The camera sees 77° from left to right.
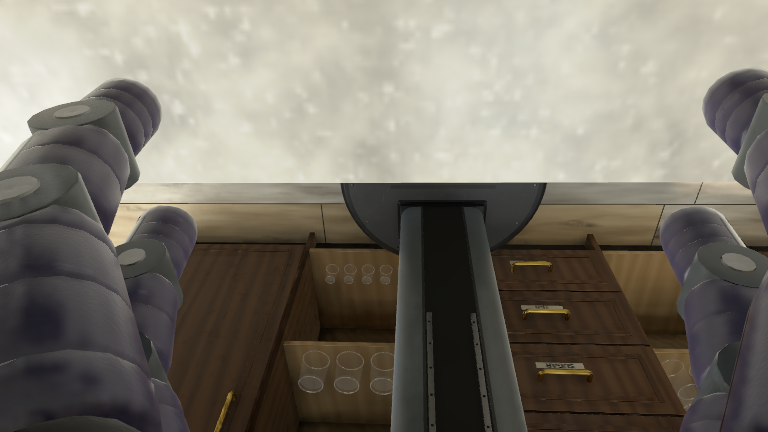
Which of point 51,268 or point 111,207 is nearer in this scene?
point 51,268

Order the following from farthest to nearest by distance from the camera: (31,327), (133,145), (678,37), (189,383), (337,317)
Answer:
(337,317) → (189,383) → (678,37) → (133,145) → (31,327)

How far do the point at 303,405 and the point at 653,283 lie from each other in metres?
1.277

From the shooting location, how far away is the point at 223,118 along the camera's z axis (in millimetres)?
409

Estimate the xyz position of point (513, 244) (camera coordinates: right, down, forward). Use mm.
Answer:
(482, 106, 1795)

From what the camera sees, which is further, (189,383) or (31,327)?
(189,383)

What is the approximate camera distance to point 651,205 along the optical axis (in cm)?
167.2

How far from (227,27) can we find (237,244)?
4.746ft

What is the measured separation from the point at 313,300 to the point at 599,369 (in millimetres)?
993

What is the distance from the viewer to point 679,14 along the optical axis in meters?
0.345

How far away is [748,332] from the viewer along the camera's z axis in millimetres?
62

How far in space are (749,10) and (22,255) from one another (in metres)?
0.439

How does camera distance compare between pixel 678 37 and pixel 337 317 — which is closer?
pixel 678 37

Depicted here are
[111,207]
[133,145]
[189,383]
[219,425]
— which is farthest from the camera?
[189,383]

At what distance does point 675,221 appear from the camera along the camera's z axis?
15.3 cm

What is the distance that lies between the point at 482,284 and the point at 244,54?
2.806 feet

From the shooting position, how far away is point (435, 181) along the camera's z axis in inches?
16.96

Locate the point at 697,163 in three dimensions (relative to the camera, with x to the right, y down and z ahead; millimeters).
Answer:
(264, -44, 407)

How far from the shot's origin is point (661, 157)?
406 mm

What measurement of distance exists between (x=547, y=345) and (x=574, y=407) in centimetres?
19.0

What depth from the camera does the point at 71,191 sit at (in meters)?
0.083

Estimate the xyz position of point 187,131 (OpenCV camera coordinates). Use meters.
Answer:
(-0.170, -0.073, 0.418)

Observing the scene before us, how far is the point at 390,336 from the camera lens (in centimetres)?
188.1
